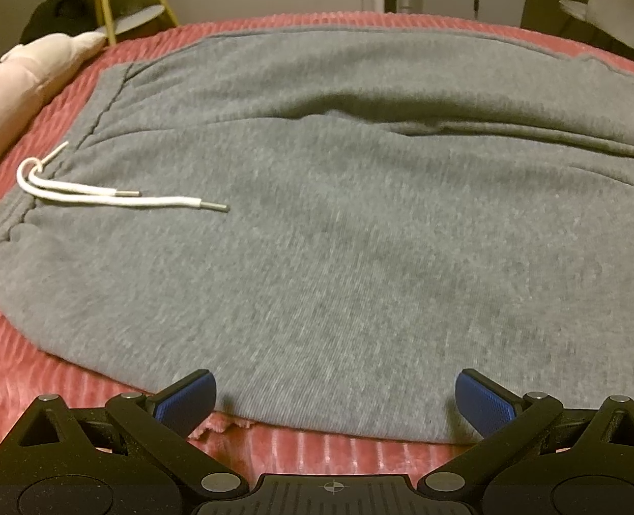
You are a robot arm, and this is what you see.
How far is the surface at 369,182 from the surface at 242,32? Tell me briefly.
That's roughly 32.0 centimetres.
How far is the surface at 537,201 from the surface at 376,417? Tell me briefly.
That's roughly 18.1 centimetres.
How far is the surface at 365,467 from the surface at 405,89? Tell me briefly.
That's roughly 27.8 centimetres.
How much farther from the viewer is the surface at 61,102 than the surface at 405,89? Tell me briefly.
About 13.2 centimetres further away.
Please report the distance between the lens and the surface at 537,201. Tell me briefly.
23.0 centimetres or so.
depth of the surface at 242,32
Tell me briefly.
41.9 centimetres, roughly.
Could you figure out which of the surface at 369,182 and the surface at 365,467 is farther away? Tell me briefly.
The surface at 369,182, I'd say.
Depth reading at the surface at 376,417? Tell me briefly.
Around 16.1 centimetres.
